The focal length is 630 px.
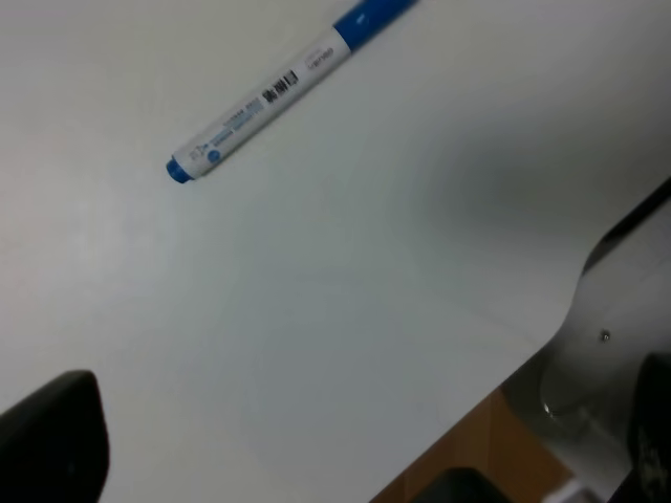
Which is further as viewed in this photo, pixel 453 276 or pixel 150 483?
pixel 150 483

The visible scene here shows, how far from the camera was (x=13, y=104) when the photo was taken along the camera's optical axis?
0.316 metres

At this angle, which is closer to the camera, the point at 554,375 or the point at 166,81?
the point at 166,81

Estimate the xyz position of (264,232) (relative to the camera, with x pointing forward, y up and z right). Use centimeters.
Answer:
(32.5, 1.2, -3.9)

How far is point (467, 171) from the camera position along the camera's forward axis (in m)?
0.319

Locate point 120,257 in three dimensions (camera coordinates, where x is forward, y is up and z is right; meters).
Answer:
(0.328, -0.001, -0.113)

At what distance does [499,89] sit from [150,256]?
7.64 inches

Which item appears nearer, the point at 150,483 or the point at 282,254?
the point at 282,254

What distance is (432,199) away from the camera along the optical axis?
0.322 meters

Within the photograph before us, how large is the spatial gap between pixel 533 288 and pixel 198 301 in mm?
173

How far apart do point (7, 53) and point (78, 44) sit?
3.5 centimetres

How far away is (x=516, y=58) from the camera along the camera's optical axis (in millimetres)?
311

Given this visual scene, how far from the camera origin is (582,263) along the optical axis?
1.063 feet

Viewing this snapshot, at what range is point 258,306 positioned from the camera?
0.332m

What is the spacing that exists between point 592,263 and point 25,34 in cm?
30.3

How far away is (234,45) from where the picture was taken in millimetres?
310

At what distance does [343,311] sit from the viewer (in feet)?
1.088

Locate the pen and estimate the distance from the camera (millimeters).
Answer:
(278, 89), 300 millimeters
